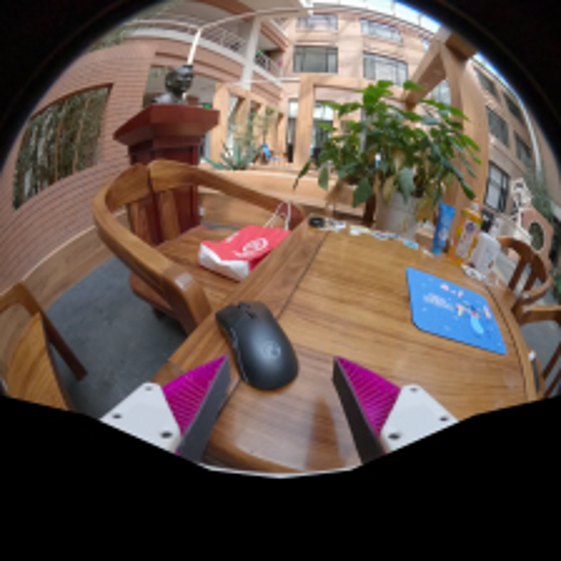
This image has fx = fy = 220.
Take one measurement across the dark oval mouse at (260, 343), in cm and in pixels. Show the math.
Actual size: about 5.4 cm
Edge pixels: (235, 355), (283, 333)
Size in pixels = sqrt((283 - 235)^2 + (355 - 333)^2) = 53 px
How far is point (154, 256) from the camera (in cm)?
38.7
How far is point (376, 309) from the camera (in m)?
0.32
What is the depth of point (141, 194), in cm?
68.1
